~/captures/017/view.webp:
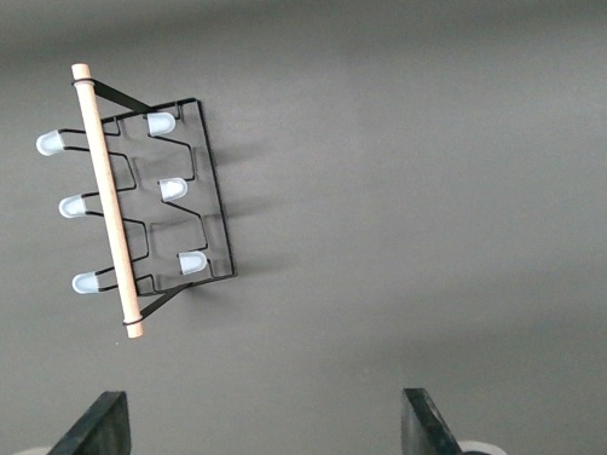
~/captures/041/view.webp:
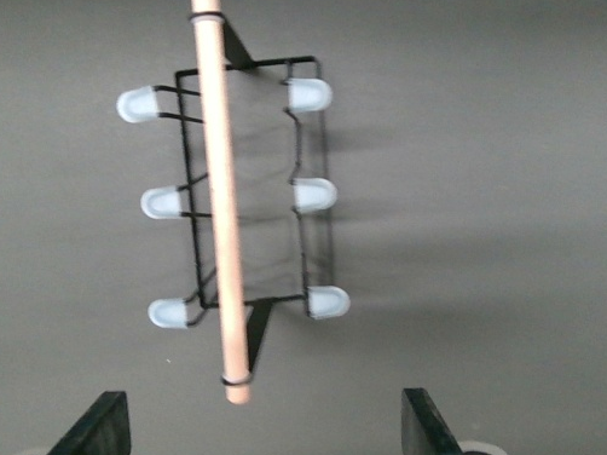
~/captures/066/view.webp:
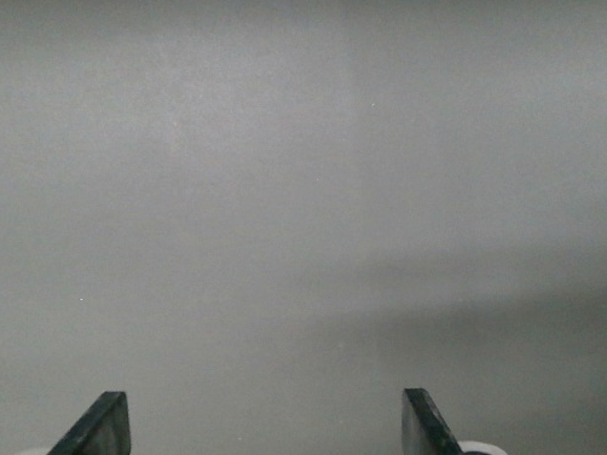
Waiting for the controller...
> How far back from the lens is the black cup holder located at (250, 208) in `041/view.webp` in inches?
17.9
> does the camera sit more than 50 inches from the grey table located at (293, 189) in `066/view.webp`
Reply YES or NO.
NO
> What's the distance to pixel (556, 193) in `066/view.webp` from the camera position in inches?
21.6
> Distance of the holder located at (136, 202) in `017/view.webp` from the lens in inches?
23.3
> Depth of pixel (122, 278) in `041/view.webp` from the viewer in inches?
18.3
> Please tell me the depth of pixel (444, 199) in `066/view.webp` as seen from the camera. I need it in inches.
21.7
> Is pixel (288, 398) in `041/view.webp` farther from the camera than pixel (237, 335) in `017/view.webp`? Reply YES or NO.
NO
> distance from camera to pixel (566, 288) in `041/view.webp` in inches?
18.1
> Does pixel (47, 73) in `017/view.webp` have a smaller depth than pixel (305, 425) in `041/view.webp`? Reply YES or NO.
NO
